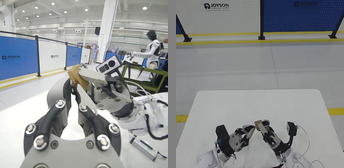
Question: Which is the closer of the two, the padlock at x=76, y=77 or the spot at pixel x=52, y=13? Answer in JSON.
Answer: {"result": "padlock at x=76, y=77"}

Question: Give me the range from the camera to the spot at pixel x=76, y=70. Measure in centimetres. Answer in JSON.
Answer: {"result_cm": 16}

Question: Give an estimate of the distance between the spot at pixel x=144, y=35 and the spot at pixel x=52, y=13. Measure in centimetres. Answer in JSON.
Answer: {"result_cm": 717}

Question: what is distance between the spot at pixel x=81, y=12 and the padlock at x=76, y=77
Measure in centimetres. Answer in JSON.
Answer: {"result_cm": 826}

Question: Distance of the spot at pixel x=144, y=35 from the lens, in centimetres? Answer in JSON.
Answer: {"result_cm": 601}

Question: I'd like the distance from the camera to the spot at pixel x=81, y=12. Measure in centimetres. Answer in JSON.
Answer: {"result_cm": 631}

